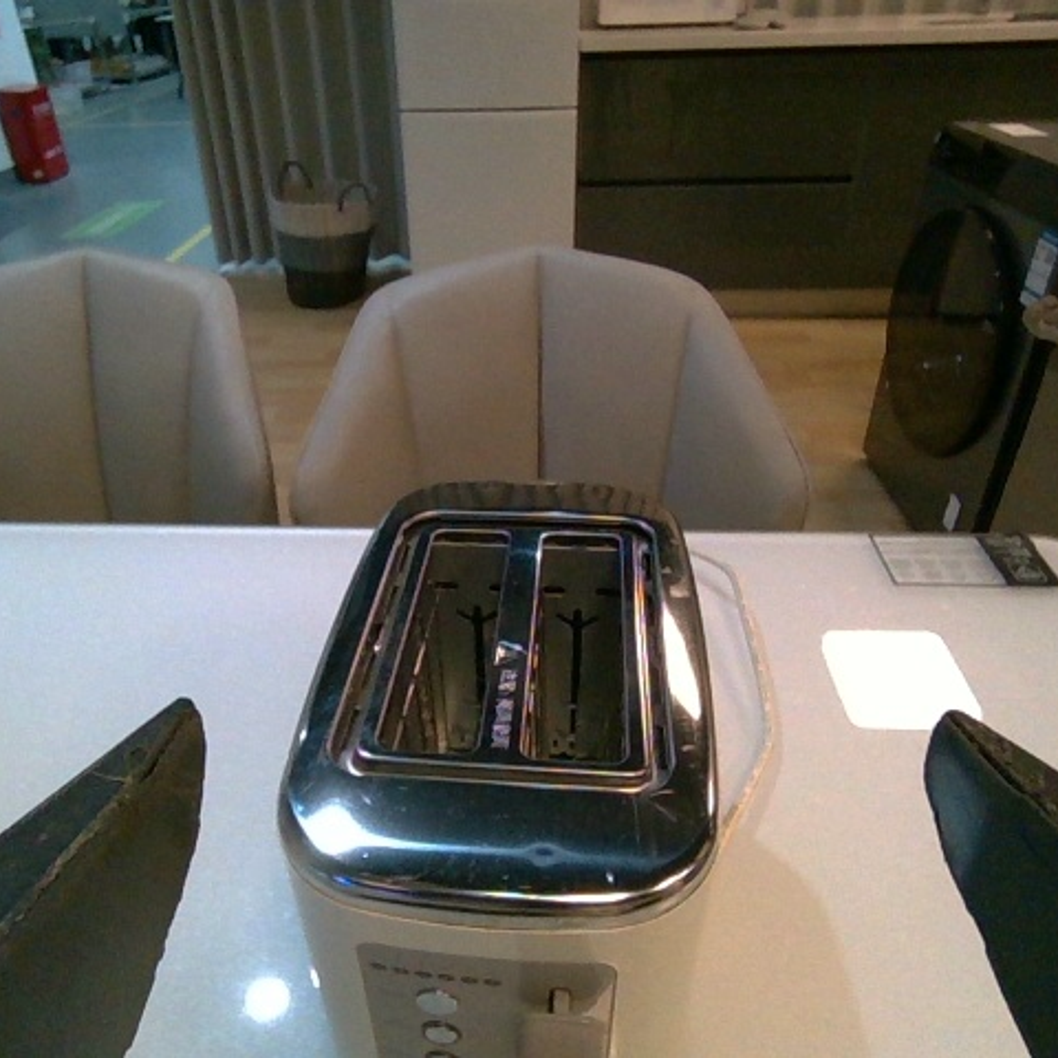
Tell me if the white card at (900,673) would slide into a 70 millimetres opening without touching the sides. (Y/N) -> N
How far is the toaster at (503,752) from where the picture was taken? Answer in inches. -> 12.0
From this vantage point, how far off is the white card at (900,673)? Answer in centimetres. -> 61.4
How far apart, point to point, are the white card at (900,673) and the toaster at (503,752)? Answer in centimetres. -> 41.9
